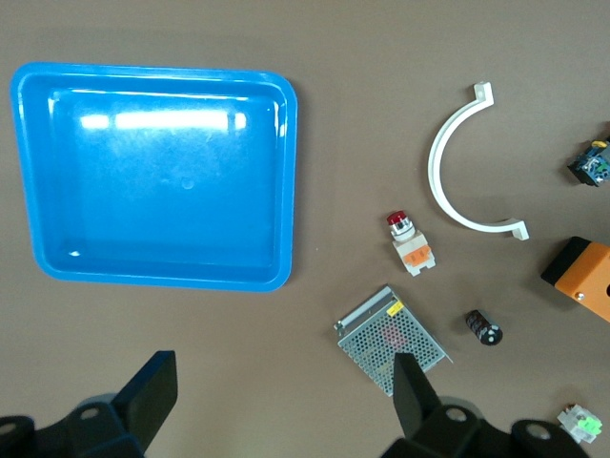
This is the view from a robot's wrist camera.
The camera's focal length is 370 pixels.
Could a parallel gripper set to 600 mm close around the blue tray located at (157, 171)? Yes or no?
Yes
